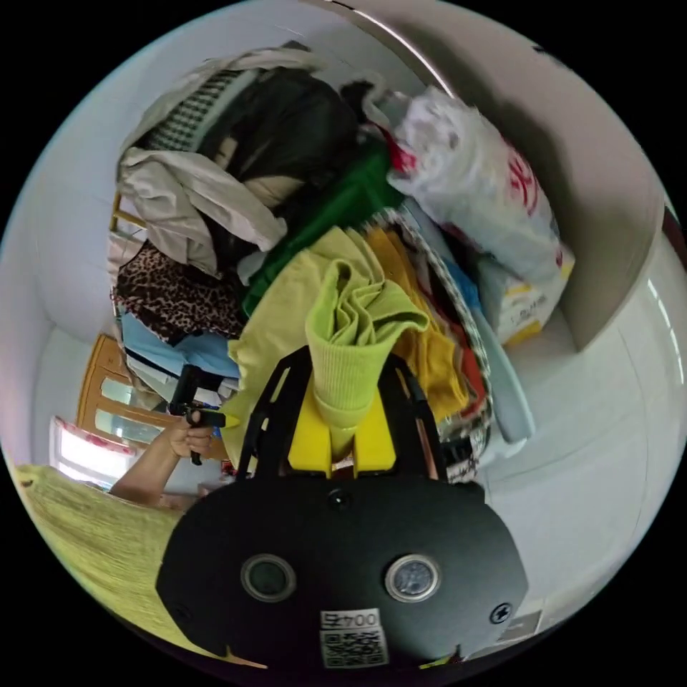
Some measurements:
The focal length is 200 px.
Please report the distance between the lens and point (519, 362). Give it in centimeters. Roughly is fine. Tell me briefly. Approximately 84 centimetres.
When you look at this photo, can you tell me which of the two, point (470, 257) or point (298, 231), is positioned farther away from the camera that took it? Tell me briefly. The more distant is point (470, 257).
Hey, which is nearer the camera, point (168, 396) or point (388, 523)? Tell me briefly. I'd say point (388, 523).
farther from camera: point (507, 258) or point (192, 315)? Tell me briefly. Point (192, 315) sits farther back.
Estimate the true distance between point (168, 396) and point (388, 523). Give it in centimeters. Roughly is fine. Tell me briefly. About 144 centimetres, straight-line.
